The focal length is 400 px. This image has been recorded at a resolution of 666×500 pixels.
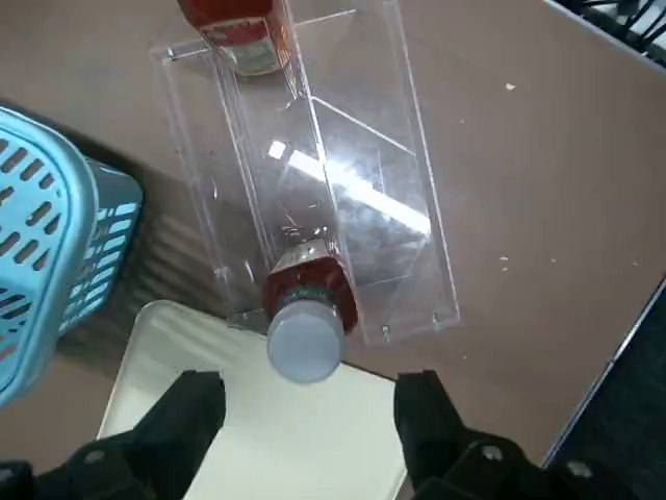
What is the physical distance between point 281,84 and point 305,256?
0.801 ft

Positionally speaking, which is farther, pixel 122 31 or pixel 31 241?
pixel 31 241

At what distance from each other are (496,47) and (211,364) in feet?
1.623

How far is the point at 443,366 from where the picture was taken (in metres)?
0.500

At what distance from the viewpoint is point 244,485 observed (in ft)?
1.692

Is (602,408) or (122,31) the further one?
(602,408)

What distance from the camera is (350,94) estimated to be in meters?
0.448

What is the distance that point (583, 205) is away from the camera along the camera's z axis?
474 millimetres

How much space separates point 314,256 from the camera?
286 mm

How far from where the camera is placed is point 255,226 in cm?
46.8

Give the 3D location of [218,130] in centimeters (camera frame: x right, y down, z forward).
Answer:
(-13.3, -13.9, 45.1)

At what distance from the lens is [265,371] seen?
0.493 m

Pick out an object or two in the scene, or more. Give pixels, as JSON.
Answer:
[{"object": "clear stand", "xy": [390, 240]}]

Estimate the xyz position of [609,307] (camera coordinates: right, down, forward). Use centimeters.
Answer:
(33.8, 6.6, 49.4)

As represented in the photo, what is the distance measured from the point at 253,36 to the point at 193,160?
20.8 cm

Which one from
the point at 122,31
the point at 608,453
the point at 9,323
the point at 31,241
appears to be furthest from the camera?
the point at 608,453

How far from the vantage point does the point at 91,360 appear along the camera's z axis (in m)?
0.489

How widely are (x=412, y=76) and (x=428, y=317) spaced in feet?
0.917
